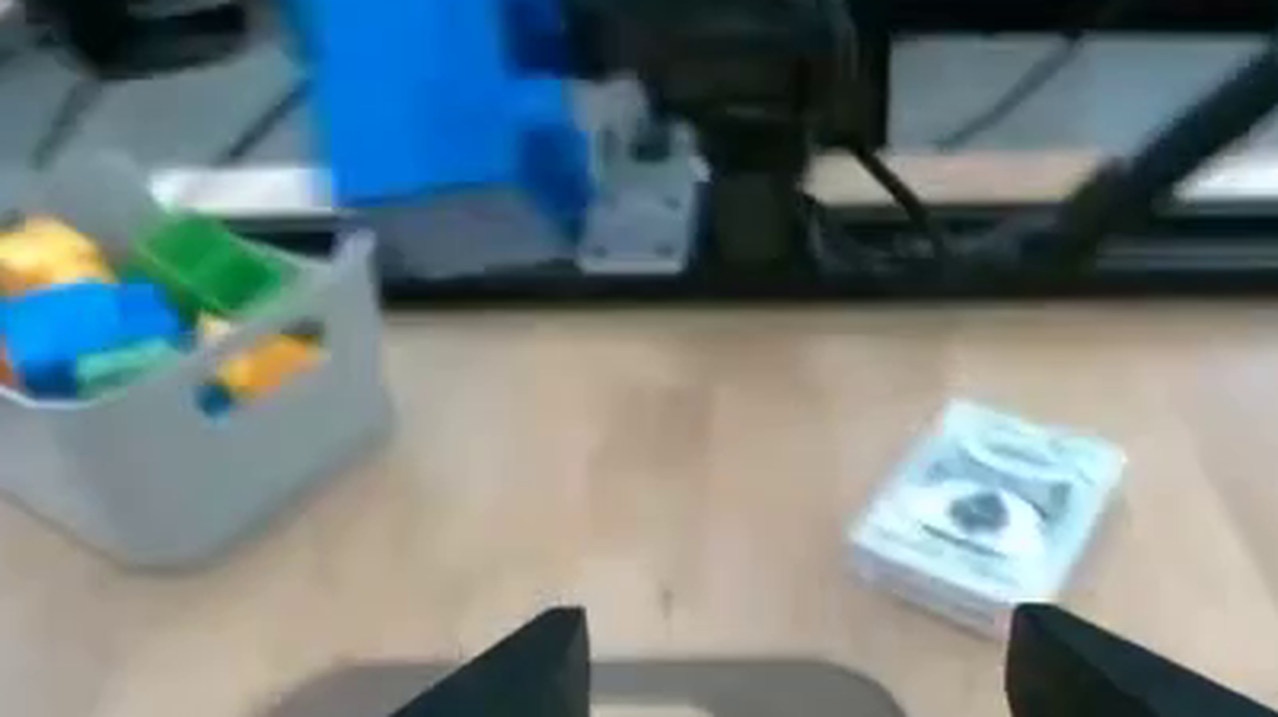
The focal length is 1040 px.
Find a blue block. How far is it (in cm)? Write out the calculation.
Pixel: (62, 323)
Endpoints: (11, 360), (159, 292)
Apparent span = √((159 − 11)² + (360 − 292)²) = 163 px
Real span ≈ 5.7 cm
Distance = focal length × real span ÷ apparent span = 1040 × 5.7 ÷ 163 = 36.4 cm
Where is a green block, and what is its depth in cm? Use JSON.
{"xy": [218, 272], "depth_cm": 41.5}
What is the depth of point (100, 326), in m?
0.376
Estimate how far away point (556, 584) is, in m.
0.356
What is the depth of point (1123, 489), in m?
0.380
